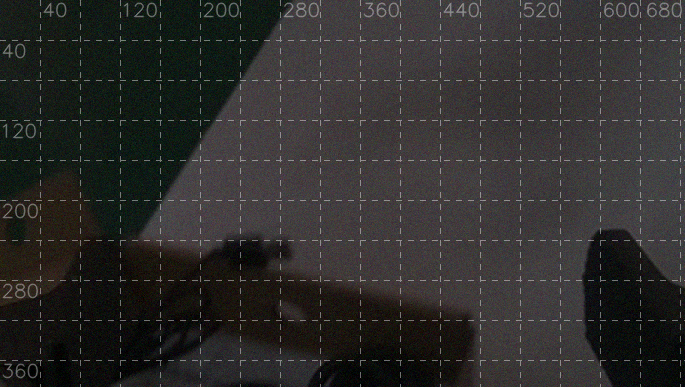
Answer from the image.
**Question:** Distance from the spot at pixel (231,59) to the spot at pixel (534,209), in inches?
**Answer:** around 53.1 inches

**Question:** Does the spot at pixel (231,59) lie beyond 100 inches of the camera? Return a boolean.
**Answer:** false

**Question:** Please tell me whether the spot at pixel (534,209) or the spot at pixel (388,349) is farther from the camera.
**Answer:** the spot at pixel (534,209)

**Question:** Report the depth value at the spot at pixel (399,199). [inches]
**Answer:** around 18.1 inches

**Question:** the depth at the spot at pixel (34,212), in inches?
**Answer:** around 18.1 inches

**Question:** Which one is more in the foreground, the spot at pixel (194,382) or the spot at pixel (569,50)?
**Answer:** the spot at pixel (194,382)

